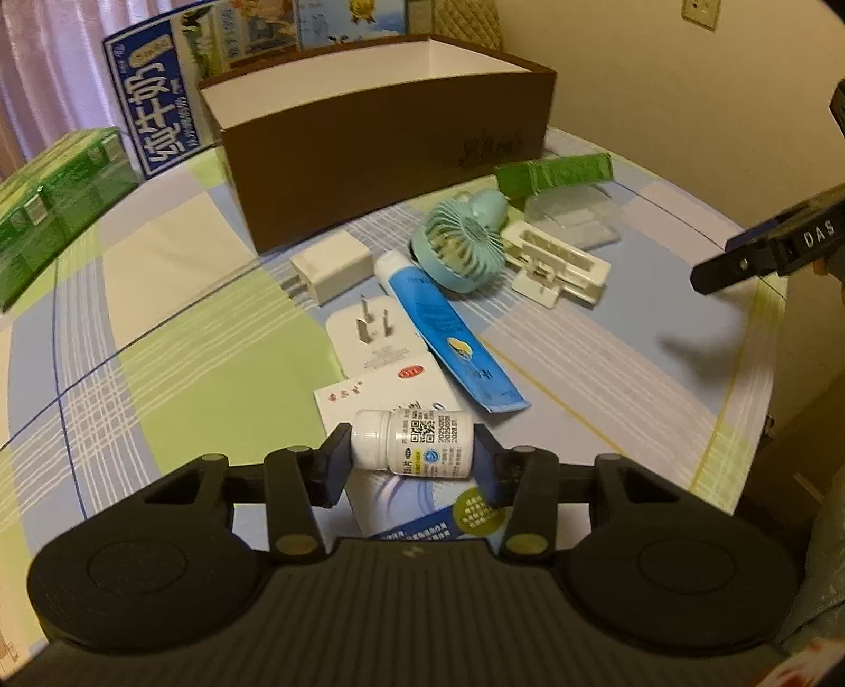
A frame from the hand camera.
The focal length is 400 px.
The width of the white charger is 5cm.
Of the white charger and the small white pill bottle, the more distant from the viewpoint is the white charger.
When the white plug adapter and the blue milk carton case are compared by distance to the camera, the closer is the white plug adapter.
